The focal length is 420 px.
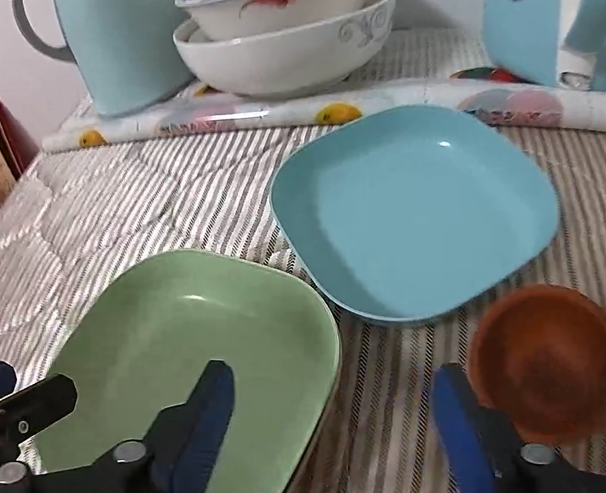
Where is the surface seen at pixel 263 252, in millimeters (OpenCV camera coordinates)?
(-23, 4, 250)

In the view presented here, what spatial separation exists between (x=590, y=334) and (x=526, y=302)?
0.112 feet

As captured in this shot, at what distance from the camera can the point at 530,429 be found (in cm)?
13.3

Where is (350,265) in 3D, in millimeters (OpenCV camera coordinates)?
(26, 10, 227)

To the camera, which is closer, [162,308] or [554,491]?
[554,491]

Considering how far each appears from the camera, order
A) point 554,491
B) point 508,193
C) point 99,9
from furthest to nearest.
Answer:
point 99,9, point 508,193, point 554,491

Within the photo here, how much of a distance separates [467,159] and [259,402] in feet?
0.607

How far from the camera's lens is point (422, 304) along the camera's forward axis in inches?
7.96

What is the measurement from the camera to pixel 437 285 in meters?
0.207

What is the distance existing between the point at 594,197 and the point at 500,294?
0.340 feet

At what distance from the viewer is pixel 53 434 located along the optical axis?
0.167m

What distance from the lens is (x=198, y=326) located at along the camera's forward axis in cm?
21.9

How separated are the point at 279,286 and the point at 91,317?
0.355ft

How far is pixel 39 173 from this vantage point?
39.0cm

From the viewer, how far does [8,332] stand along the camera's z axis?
0.864 ft

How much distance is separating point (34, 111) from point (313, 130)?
583mm

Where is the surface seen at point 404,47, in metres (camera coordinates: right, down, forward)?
(0.097, -0.198, 0.377)

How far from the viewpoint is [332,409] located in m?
0.184

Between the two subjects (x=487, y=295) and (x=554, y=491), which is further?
(x=487, y=295)

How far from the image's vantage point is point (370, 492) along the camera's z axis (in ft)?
0.511

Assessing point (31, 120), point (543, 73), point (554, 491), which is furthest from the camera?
point (31, 120)

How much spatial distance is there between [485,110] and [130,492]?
0.957ft
